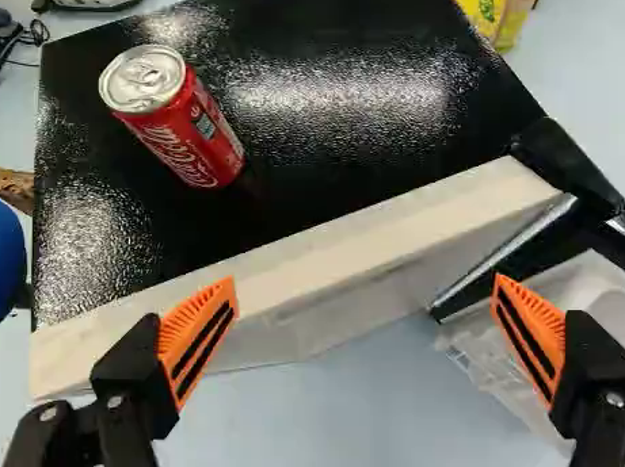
width across the red drink can: 2.3 inches
the red drink can z-depth: 8.5 inches
